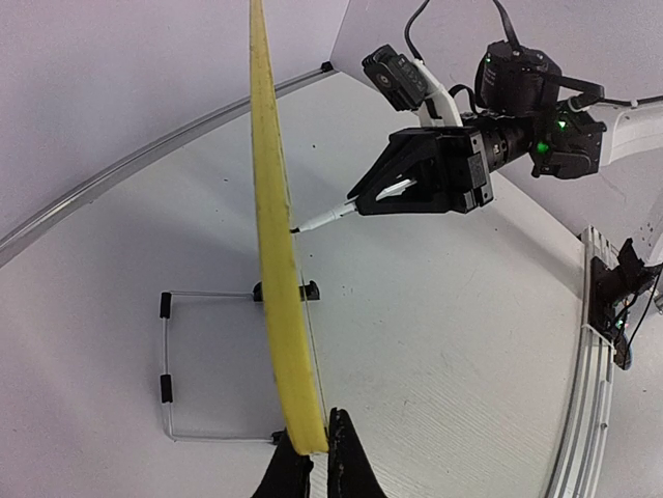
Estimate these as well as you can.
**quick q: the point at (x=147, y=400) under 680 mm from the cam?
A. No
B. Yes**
B. Yes

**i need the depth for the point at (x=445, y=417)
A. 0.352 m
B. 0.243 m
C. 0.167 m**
A. 0.352 m

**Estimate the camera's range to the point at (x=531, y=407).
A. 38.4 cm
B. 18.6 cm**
A. 38.4 cm

